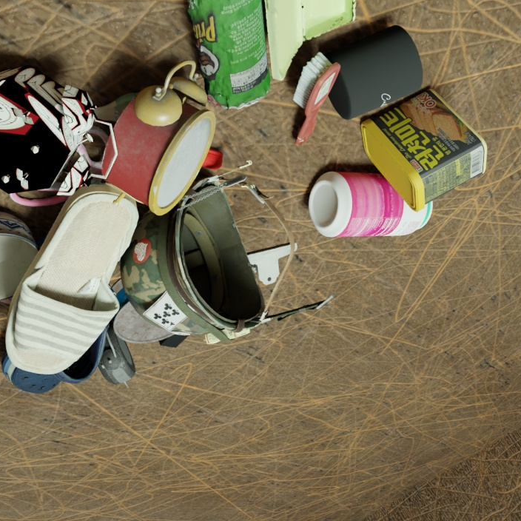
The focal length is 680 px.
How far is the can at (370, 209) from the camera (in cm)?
95.1
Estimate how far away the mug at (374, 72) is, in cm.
78.4
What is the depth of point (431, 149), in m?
0.828
